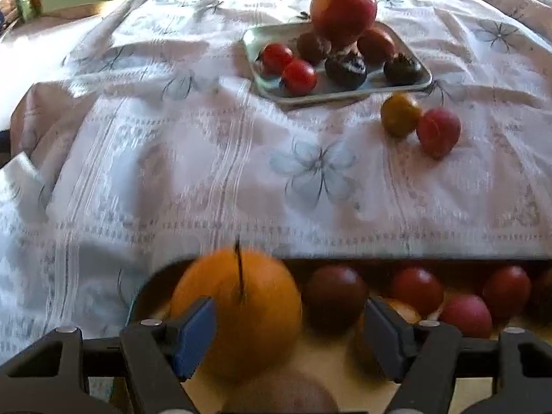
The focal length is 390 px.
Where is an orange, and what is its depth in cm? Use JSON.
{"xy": [261, 316], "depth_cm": 16.9}
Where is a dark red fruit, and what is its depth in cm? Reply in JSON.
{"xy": [415, 286], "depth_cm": 21.8}
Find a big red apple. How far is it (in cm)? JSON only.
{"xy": [342, 10], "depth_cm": 37.3}
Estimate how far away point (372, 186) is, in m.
0.293
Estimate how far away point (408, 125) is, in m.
0.322
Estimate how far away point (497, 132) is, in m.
0.330
